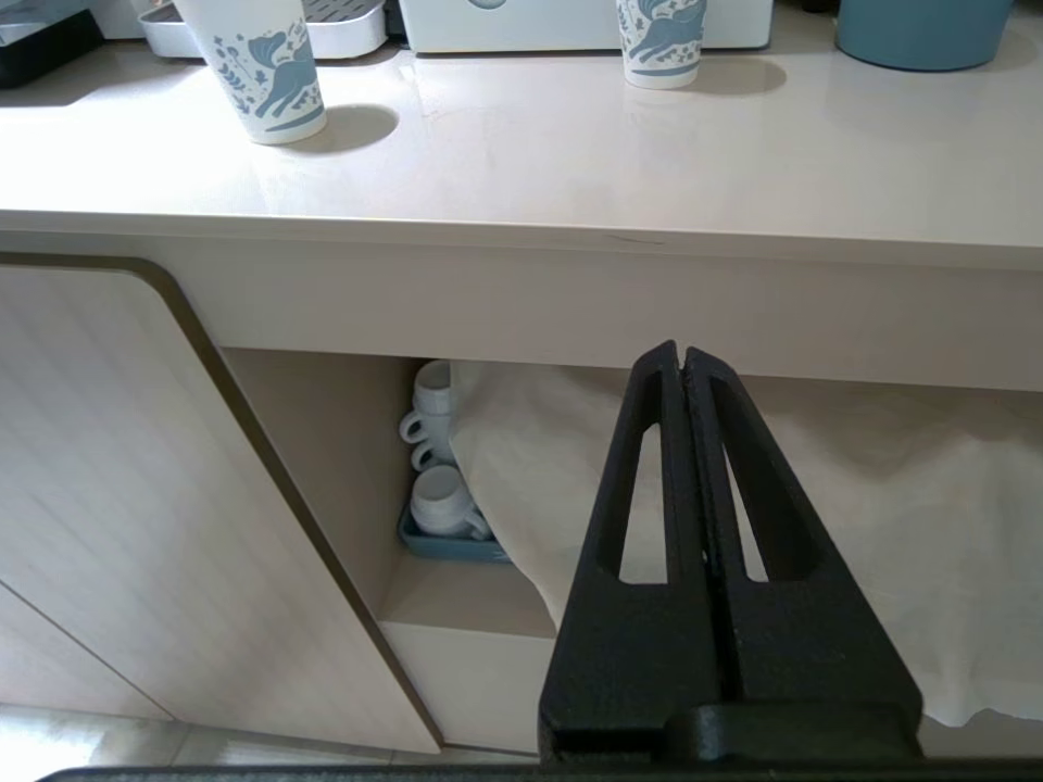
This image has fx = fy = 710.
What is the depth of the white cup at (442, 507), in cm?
76.8
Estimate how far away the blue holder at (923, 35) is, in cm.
48.5
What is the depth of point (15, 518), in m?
0.653
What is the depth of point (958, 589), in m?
0.655
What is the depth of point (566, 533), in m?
0.717
